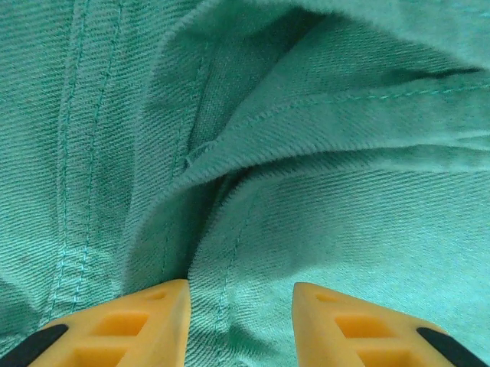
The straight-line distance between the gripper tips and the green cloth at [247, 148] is 0.05 meters.
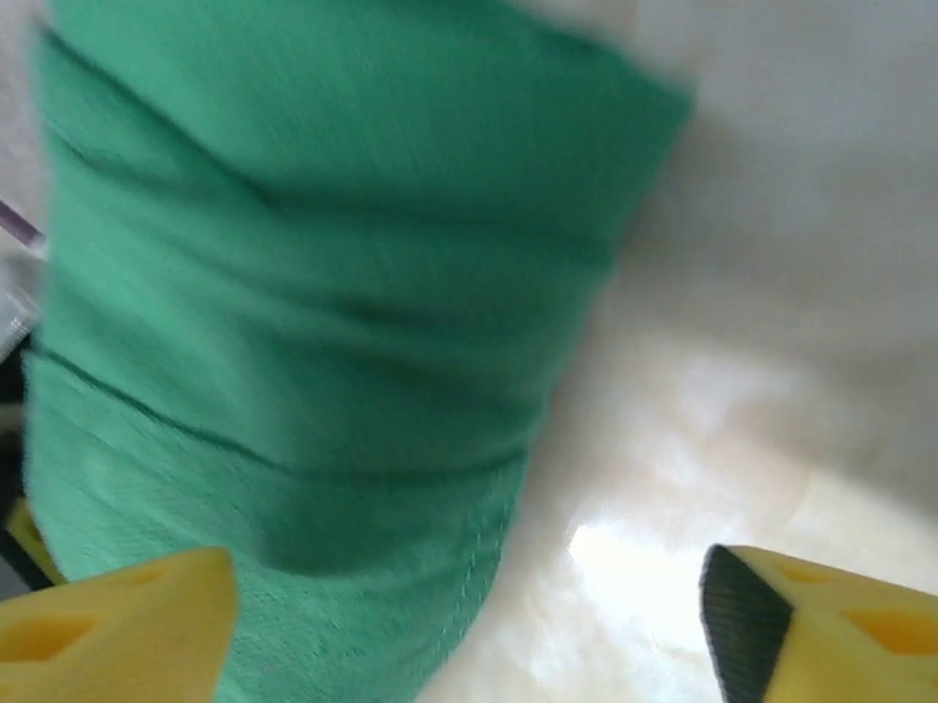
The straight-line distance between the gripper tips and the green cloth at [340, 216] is 0.06 meters.
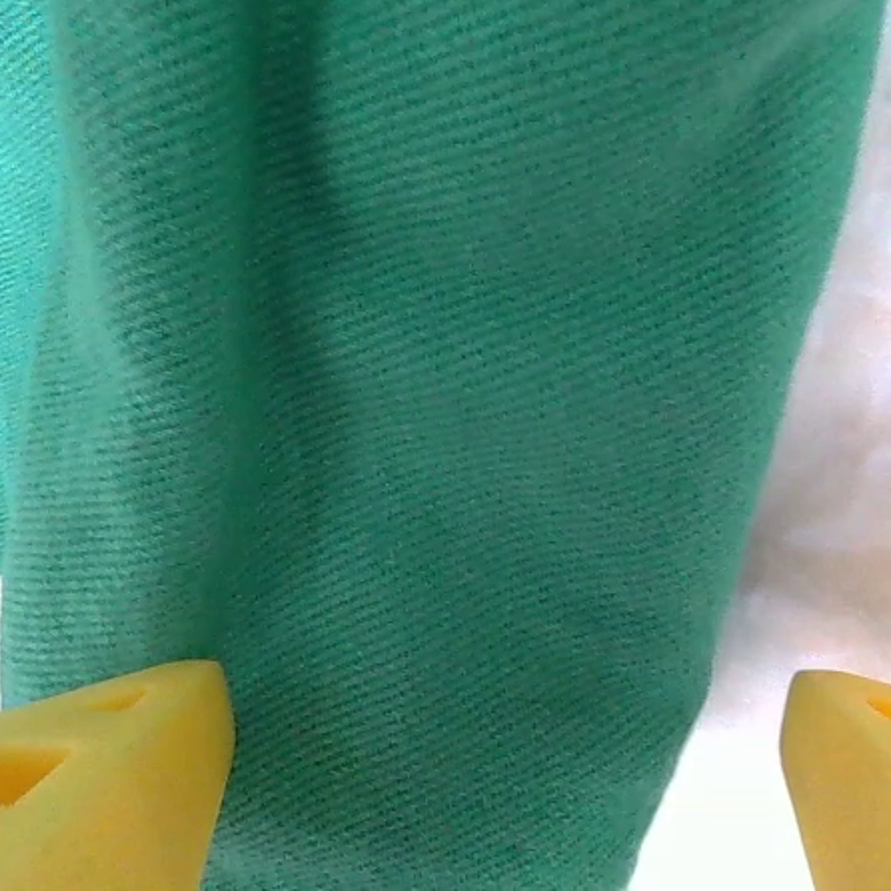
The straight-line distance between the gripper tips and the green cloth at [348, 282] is 0.05 meters.
